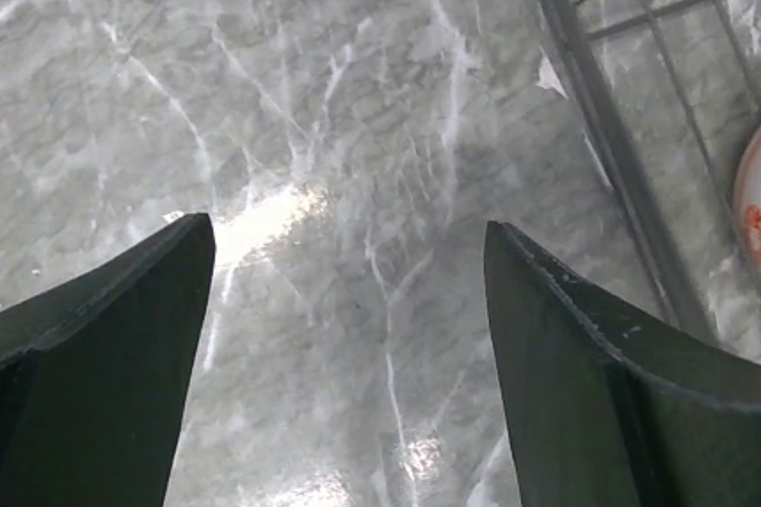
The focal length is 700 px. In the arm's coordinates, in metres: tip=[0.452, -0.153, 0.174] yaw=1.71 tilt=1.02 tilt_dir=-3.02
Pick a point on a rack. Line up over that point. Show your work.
Rack: at (591, 93)
Spot straight below the gripper: (354, 241)
Offset right in the picture ≈ 0.104 m
Offset up in the picture ≈ 0.068 m
Picture right, in the arm's axes = (cos(yaw), sin(yaw)) = (cos(1.71), sin(1.71)) = (-0.139, 0.990)
Picture up, in the arm's axes = (-sin(yaw), cos(yaw)) = (-0.990, -0.139)
Move = offset right * picture right + offset up * picture up = 0.104 * (-0.139, 0.990) + 0.068 * (-0.990, -0.139) = (-0.082, 0.094) m
New position = tip + move = (0.452, -0.153) + (-0.082, 0.094) = (0.370, -0.059) m
Length of the move = sqrt((-0.082)^2 + 0.094^2) = 0.125 m
Already lined up (within 0.02 m)? 0.125 >= 0.02, so no
